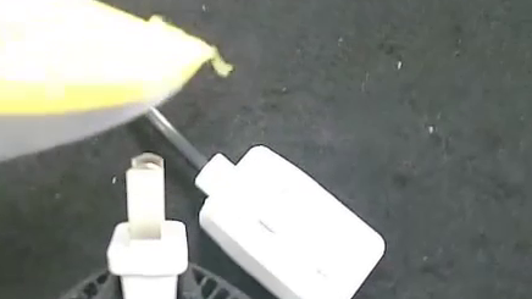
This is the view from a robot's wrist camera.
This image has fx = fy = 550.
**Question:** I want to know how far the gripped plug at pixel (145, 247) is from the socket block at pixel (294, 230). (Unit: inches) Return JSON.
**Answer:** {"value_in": 2}

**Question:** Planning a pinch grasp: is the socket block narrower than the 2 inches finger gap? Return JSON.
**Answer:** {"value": true}

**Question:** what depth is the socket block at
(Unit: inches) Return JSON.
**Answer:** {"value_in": 6}

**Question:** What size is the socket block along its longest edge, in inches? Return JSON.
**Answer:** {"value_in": 2}

